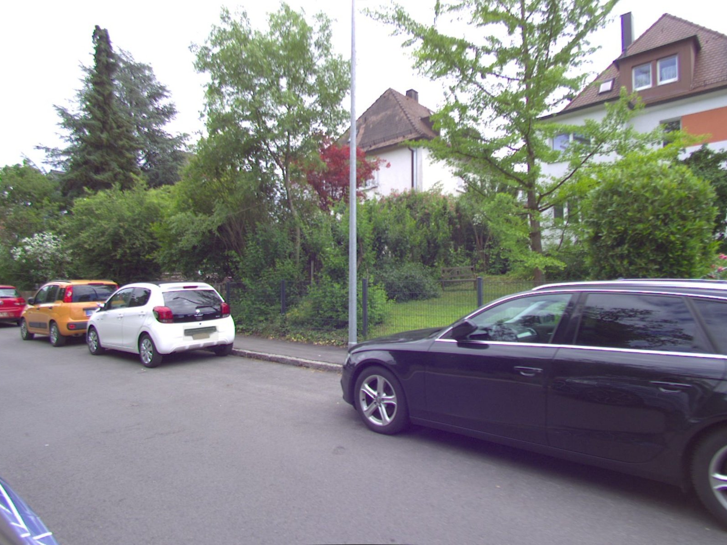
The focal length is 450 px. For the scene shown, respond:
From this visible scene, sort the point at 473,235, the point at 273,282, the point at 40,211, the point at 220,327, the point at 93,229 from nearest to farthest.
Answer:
1. the point at 220,327
2. the point at 273,282
3. the point at 93,229
4. the point at 473,235
5. the point at 40,211

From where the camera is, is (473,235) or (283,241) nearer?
(283,241)

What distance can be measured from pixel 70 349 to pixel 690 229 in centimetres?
1194

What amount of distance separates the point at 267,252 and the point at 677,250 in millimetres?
9501

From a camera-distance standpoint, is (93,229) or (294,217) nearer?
(294,217)

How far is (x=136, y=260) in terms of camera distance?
18262 mm

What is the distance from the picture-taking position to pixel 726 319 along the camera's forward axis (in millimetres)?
3270

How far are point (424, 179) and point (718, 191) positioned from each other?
694 inches

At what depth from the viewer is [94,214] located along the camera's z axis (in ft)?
59.5

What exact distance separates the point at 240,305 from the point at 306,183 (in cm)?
568

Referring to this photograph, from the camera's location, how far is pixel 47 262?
2122 centimetres

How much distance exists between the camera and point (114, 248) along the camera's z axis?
58.7 feet

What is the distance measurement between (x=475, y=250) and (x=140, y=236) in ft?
44.4

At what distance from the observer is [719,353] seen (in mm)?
2961

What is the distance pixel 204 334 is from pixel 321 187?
12310mm

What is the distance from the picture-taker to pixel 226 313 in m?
8.53

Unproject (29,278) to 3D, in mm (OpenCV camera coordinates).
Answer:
(-16369, 287, 22264)

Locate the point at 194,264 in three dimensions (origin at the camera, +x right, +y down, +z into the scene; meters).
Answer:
(-5.39, -0.26, 14.44)

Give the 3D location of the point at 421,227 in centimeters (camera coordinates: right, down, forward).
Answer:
(252, -190, 1964)

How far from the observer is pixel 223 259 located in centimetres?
1503

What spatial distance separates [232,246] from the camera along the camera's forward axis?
14135mm

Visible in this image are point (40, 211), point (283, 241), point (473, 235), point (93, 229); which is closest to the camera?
point (283, 241)

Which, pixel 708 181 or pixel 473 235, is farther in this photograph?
pixel 473 235
